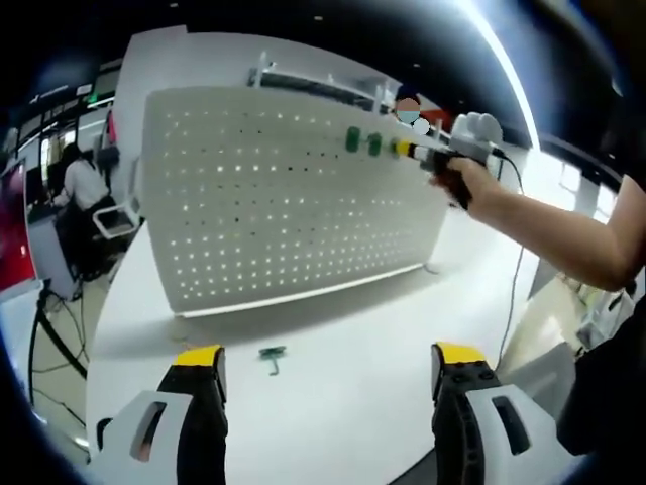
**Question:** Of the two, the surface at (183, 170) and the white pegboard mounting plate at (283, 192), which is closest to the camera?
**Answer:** The surface at (183, 170)

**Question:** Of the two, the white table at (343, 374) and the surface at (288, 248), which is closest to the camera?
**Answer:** The white table at (343, 374)

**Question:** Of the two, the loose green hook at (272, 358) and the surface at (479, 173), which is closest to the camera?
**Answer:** The surface at (479, 173)

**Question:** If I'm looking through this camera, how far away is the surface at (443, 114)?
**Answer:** 348.6 cm

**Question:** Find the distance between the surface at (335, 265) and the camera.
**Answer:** 44.3 cm

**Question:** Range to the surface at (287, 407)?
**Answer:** 22.6 cm

